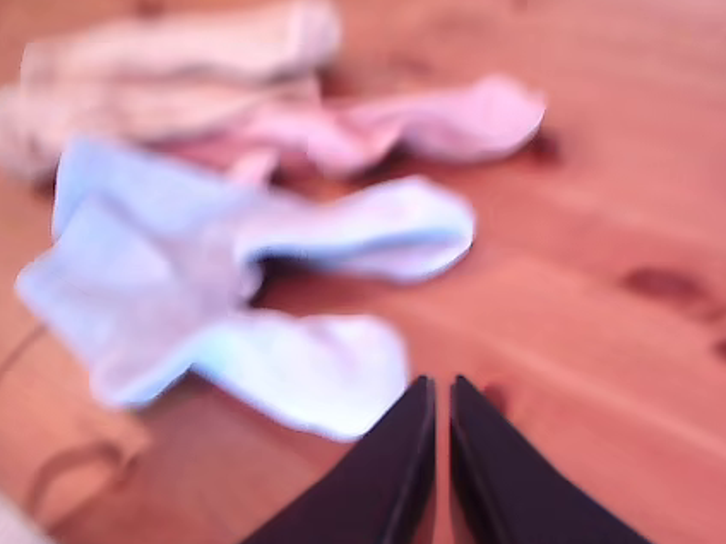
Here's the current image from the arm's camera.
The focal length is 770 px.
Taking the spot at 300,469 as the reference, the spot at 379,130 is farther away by 8.0 cm.
